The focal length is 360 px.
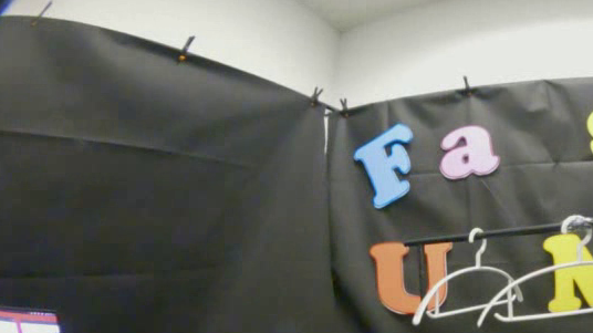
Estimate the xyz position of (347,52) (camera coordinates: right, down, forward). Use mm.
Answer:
(288, -920, 2419)

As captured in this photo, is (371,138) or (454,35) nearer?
(371,138)

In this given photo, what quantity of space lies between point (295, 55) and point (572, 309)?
2.12 meters

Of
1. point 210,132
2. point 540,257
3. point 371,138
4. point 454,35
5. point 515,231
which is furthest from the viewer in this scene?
point 454,35

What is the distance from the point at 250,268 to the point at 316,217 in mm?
358

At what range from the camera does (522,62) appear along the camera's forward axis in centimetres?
154.8

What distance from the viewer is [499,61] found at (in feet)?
5.38

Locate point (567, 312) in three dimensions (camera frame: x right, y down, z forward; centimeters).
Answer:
(78.0, 48.6, 73.1)

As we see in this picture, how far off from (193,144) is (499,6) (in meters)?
1.97

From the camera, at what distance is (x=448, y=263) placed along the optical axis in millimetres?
1043

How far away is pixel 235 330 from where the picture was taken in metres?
0.94

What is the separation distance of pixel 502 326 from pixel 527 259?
0.27 metres

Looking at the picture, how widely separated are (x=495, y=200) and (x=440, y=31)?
1.48 meters

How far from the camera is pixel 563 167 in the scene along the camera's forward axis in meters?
0.91

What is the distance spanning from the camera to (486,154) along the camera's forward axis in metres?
1.10

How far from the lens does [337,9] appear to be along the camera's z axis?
239.1cm

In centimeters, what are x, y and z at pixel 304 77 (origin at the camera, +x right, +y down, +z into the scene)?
(1.1, -62.2, 218.8)

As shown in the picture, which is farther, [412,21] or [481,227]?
[412,21]

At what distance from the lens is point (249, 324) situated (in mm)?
980

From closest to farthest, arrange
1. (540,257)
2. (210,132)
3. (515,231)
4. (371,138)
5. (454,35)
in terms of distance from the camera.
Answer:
(515,231) → (540,257) → (210,132) → (371,138) → (454,35)

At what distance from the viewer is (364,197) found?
1342 millimetres

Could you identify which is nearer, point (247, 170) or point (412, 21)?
point (247, 170)

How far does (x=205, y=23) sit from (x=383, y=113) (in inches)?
46.96
